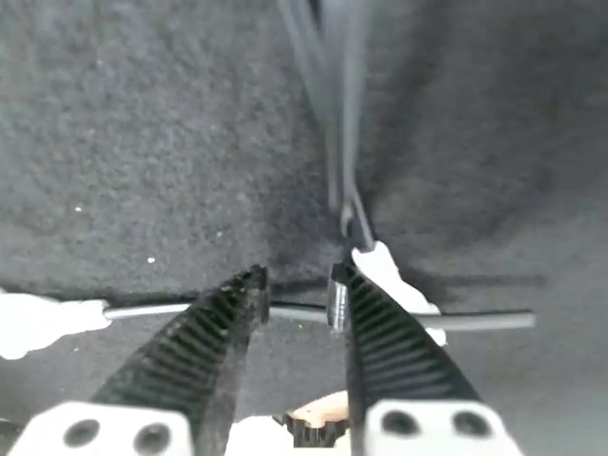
- Looking at this photo, what's the depth of the surface at x=463, y=438?
- about 72 mm
- Guess how far the surface at x=128, y=227 is from the lens.
- about 117 mm
- From where this photo was taken, how far away is the surface at x=174, y=304?
- about 139 mm
